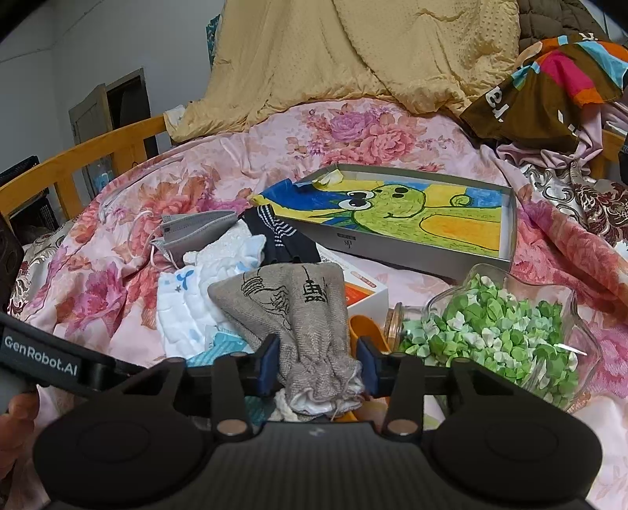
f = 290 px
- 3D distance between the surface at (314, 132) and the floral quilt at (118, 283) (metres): 0.61
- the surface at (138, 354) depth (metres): 0.22
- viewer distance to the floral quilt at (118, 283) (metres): 0.29
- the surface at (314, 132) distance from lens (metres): 0.70
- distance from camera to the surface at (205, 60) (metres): 1.10
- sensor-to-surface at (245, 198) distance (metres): 0.49
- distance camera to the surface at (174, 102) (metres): 1.26
